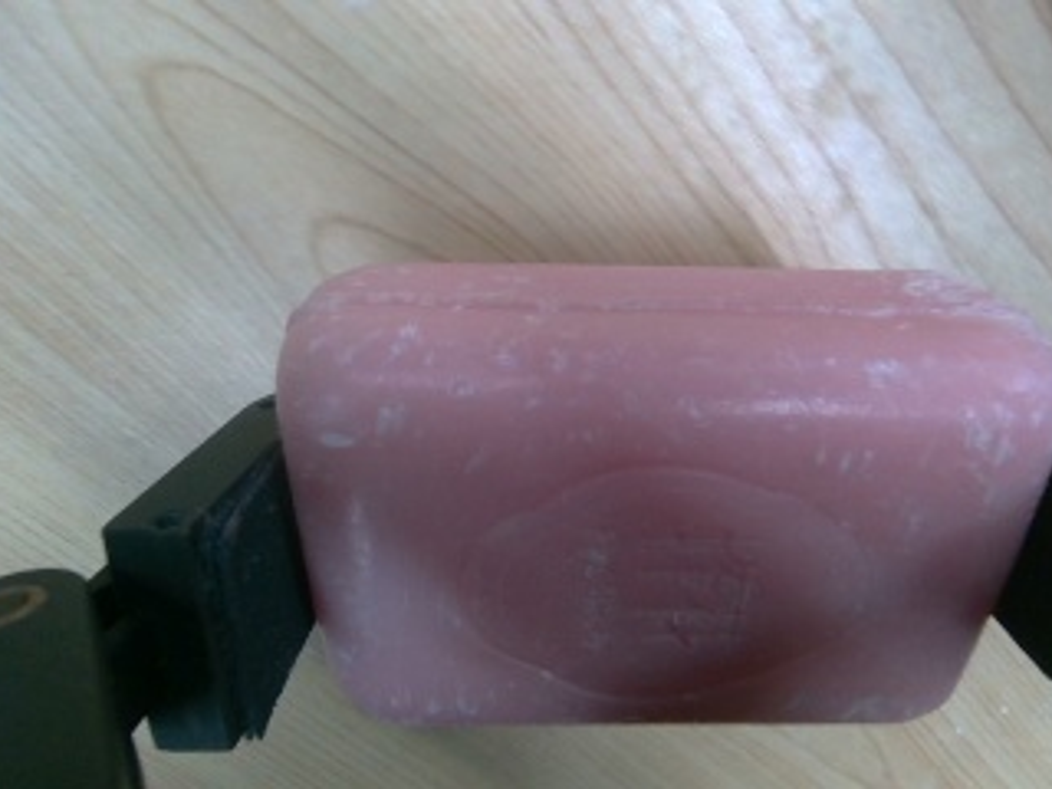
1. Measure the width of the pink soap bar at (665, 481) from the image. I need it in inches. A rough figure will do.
I'd estimate 2 in.
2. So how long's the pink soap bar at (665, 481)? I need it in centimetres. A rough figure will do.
It comes to about 7 cm.
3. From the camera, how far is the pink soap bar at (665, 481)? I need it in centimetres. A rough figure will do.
It's 6 cm away.
